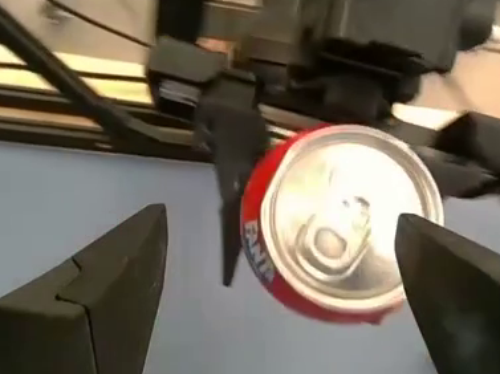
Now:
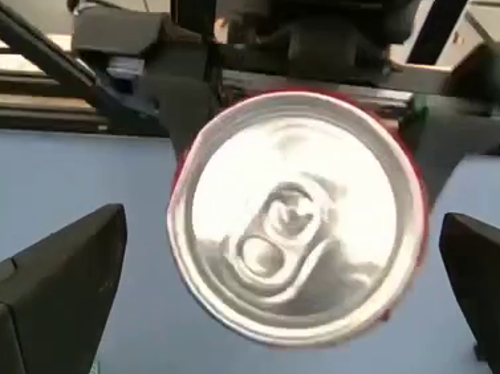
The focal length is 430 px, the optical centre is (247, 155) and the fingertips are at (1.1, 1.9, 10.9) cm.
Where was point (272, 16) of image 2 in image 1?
[315, 70]
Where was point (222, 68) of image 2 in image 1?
[260, 103]
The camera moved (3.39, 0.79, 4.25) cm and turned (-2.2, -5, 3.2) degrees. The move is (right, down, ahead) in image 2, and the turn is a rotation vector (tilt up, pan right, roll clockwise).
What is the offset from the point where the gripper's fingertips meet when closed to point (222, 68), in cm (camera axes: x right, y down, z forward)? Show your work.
Same point in image 1: (260, 103)
Lens distortion: small
Corrected for the turn = (260, 103) rotated by (2.2, 5, -3.2) degrees = (294, 84)
Disparity in x = 294 - 222 = 72 px
Pixels from centre = 294 - 247 = 47 px
Depth = (focal length * move right - pixels from centre * move ahead) / disparity = (430 * 3.39 - 47 * 4.25) / 72 = (1457.7 - 199.75) / 72 = 1257.95 / 72 = 17.5 cm
Right of the camera = (x - centre x) * depth / focal length = (222 - 247) * 17.5 / 430 = -1.0 cm
Down from the camera = (y - centre y) * depth / focal length = (68 - 155) * 17.5 / 430 = -3.5 cm
From the fingertips = (right, down, depth) - fingertips = (-1.0, -3.5, 17.5) - (1.1, 1.9, 10.9) = (-2.1, -5.4, 6.6) cm
Is that point where the fingertips would close? no
